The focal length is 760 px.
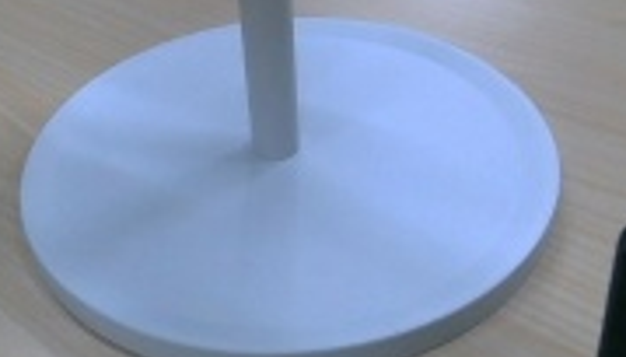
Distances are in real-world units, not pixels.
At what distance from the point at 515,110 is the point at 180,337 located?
167mm

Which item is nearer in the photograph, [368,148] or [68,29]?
[368,148]

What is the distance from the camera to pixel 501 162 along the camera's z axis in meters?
0.296

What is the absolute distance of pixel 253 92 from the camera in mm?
286

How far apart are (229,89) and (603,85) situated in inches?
6.36

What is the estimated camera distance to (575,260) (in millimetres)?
273

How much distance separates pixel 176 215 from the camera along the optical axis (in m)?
0.278

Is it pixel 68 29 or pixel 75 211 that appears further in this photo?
pixel 68 29

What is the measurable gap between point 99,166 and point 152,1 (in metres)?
0.171

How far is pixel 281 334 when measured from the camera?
0.766 ft

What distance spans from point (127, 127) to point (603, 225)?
18.8cm

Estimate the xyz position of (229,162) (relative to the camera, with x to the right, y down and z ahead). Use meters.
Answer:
(-0.034, -0.006, 0.301)

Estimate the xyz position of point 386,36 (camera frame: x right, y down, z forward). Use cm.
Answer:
(3.3, -6.6, 37.1)

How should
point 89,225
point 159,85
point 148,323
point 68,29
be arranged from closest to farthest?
point 148,323 → point 89,225 → point 159,85 → point 68,29

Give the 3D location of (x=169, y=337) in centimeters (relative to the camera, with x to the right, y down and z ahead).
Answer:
(-4.5, 5.0, 23.3)

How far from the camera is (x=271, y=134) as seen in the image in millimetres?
295

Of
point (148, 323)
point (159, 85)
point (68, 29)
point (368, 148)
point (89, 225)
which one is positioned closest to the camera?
point (148, 323)

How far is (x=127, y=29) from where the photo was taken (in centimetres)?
41.5

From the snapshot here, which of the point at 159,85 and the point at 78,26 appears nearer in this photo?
the point at 159,85

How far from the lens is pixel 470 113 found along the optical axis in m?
0.321

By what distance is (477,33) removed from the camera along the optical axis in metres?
0.393

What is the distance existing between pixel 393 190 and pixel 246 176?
5.5cm

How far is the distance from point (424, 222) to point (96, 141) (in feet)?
0.458
